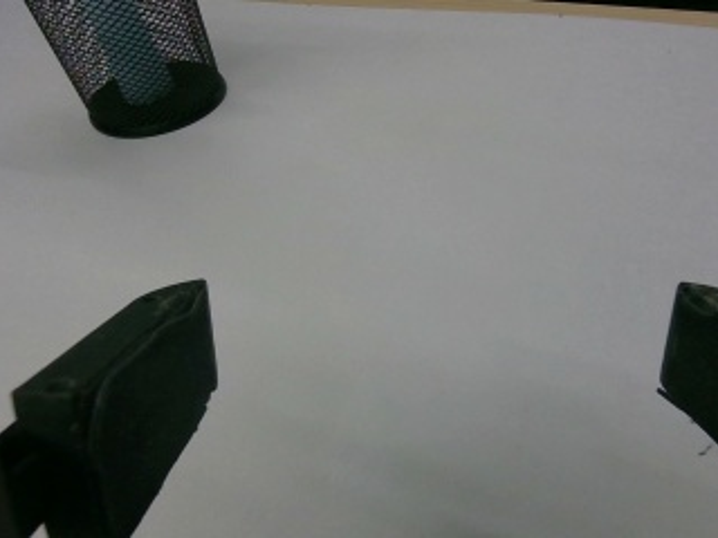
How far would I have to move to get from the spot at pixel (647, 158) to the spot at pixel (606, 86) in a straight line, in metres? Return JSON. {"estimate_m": 0.070}
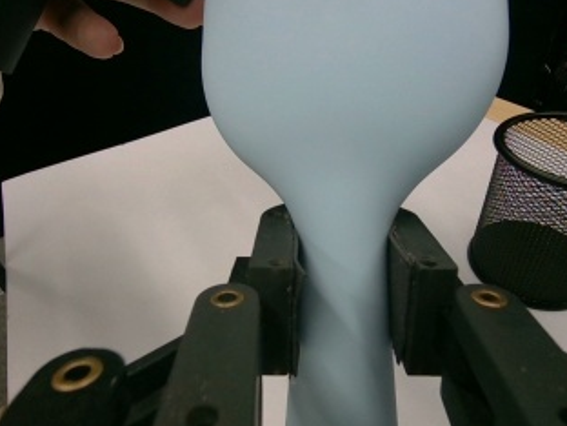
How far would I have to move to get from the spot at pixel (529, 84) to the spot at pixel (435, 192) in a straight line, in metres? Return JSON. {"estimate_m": 1.586}
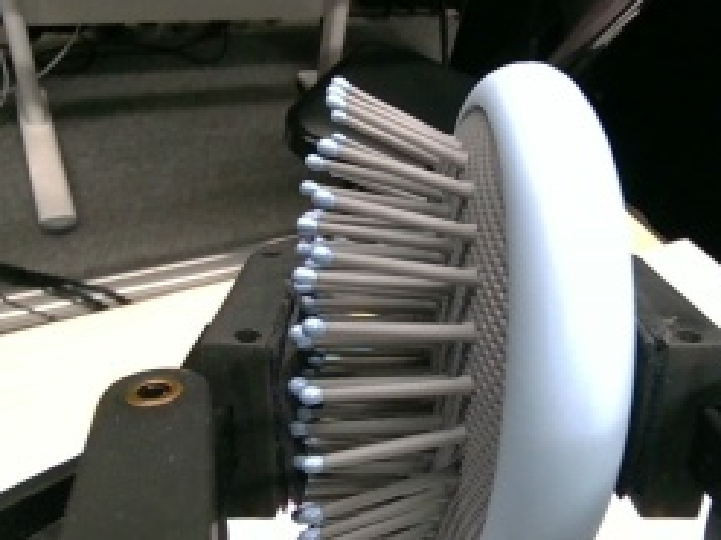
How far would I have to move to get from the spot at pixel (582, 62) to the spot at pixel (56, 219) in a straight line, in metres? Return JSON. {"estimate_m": 1.046}
